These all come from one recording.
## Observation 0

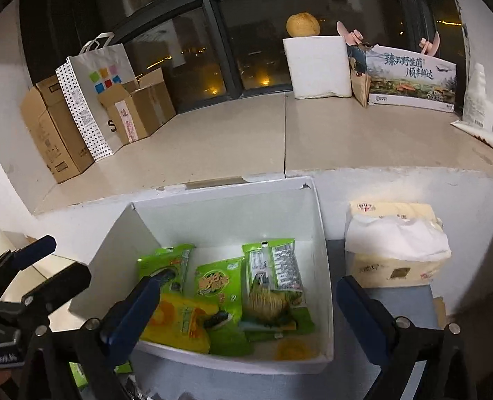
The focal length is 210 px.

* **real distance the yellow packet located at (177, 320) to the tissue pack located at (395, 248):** 0.264 meters.
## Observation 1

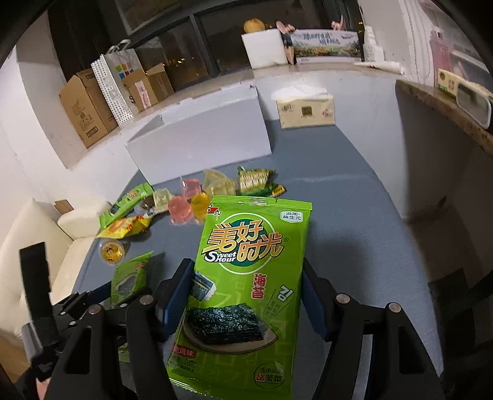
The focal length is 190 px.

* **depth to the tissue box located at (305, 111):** 0.368 meters.
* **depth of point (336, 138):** 0.338 meters.
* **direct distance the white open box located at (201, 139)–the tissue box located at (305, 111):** 0.243 meters.
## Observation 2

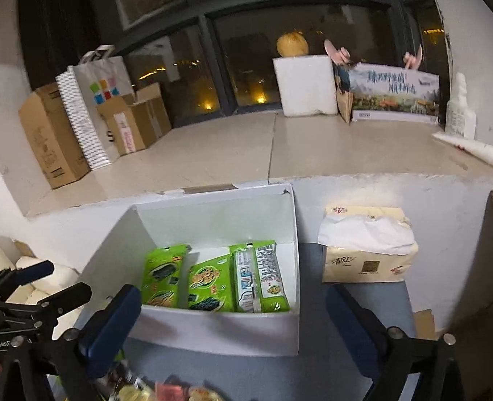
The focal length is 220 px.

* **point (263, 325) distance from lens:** 0.166 meters.
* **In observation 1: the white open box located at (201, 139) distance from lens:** 0.322 meters.
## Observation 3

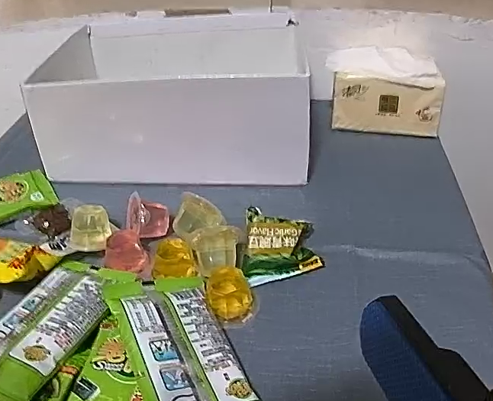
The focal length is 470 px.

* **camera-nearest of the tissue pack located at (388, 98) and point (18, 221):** Point (18, 221).
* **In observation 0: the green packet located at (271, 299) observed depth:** 0.240 meters.
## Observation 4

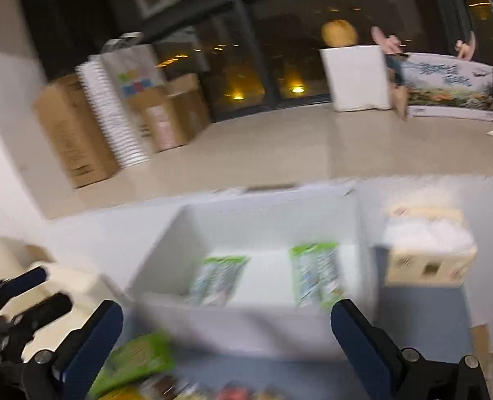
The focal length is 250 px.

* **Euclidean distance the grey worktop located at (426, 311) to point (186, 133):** 0.756 meters.
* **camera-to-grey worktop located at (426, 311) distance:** 0.252 meters.
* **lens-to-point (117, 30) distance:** 0.826 meters.
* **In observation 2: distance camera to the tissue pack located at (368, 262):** 0.254 meters.
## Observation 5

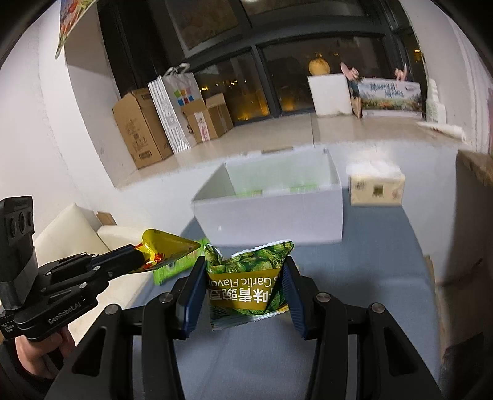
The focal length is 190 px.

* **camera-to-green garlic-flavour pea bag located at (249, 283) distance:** 0.104 meters.
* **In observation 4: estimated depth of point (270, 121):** 0.710 meters.
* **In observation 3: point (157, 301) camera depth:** 0.322 meters.
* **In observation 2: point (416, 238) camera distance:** 0.324 meters.
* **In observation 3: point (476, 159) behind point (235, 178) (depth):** 0.184 meters.
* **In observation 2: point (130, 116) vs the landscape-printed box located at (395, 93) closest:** The landscape-printed box located at (395, 93).
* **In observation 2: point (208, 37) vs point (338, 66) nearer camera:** Point (338, 66).
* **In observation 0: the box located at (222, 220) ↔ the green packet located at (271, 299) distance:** 0.134 meters.
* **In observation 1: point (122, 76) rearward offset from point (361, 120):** 0.163 meters.
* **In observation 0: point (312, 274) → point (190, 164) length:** 0.254 meters.
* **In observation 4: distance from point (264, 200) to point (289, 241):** 0.087 meters.
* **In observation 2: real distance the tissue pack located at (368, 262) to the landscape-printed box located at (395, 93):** 0.479 meters.
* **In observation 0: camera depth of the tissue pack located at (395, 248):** 0.181 meters.
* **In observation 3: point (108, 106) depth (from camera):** 0.426 meters.
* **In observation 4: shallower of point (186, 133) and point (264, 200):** Point (264, 200).
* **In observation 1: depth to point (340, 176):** 0.261 meters.
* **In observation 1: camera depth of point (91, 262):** 0.283 meters.
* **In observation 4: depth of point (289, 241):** 0.419 meters.
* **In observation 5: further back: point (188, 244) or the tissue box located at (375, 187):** The tissue box located at (375, 187).
